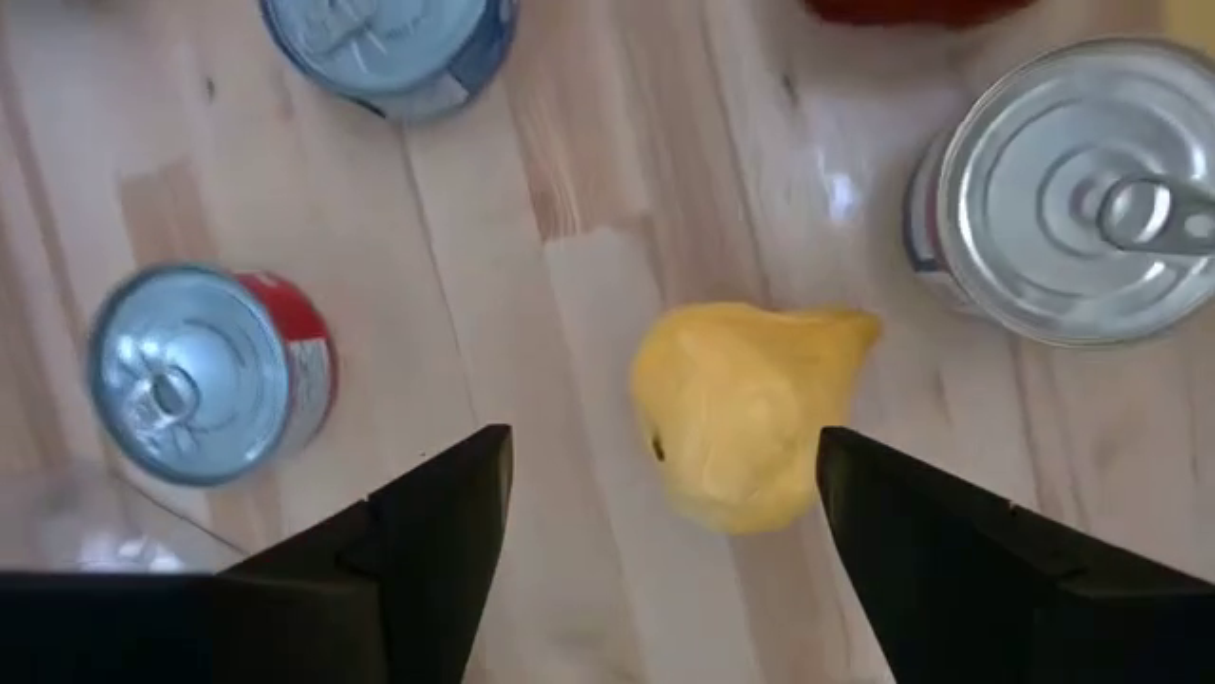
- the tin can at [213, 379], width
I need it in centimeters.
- Maybe 9.2 centimeters.
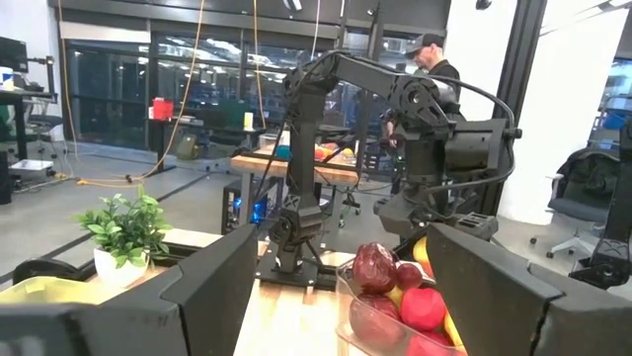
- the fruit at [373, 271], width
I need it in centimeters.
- Maybe 7.1 centimeters.
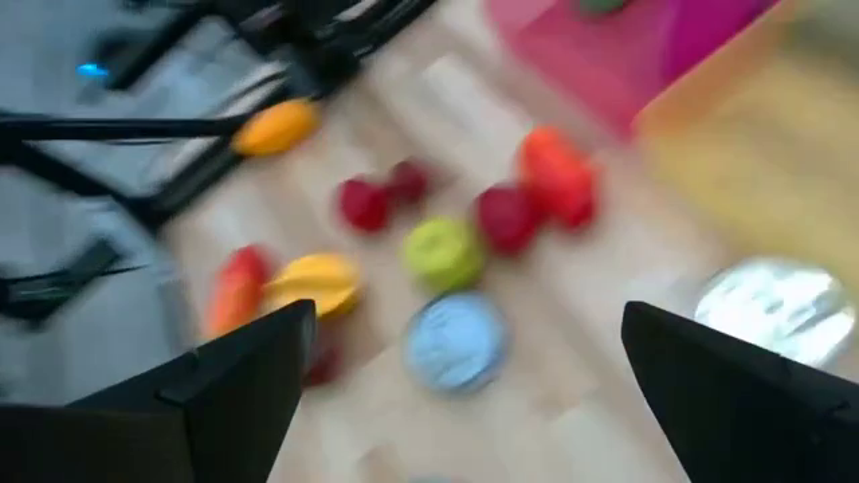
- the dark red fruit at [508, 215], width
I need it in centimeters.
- Maybe 5.6 centimeters.
